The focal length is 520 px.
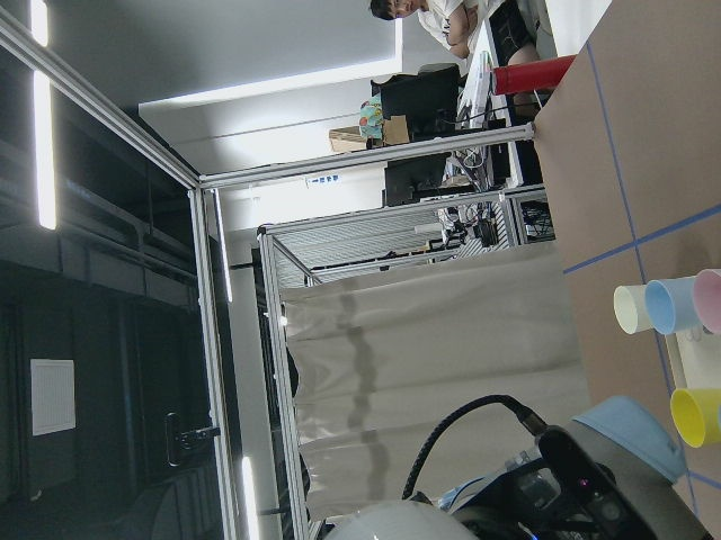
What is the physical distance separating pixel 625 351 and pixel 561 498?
812mm

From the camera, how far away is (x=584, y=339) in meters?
1.25

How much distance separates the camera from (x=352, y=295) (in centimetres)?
193.0

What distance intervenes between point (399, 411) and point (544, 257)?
764 mm

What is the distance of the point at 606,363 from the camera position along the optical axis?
113.4 centimetres

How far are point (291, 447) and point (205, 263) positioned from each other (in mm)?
821

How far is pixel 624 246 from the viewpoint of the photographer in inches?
38.13

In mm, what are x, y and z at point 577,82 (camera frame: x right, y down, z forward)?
(440, -380, 1062)

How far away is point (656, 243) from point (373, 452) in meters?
1.29

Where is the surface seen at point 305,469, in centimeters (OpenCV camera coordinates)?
(-20.2, 72.9, 188.3)

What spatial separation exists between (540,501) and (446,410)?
156.1 centimetres

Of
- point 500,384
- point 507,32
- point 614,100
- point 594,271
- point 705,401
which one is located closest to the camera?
point 705,401

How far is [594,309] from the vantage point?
115.9 centimetres

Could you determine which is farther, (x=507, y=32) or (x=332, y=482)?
(x=507, y=32)

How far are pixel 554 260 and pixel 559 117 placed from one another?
0.81m

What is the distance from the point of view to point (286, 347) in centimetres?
193.7

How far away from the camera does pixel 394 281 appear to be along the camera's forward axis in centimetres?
192.5

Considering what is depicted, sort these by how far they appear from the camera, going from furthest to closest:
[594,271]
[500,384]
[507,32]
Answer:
[507,32]
[500,384]
[594,271]

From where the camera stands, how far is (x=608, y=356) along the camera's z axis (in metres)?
1.12

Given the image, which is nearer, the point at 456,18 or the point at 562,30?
the point at 562,30

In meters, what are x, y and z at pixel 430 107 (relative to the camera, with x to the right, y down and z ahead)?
(0.288, -0.673, 2.175)

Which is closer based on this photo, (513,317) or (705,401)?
(705,401)

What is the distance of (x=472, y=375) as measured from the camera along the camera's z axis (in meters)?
1.86
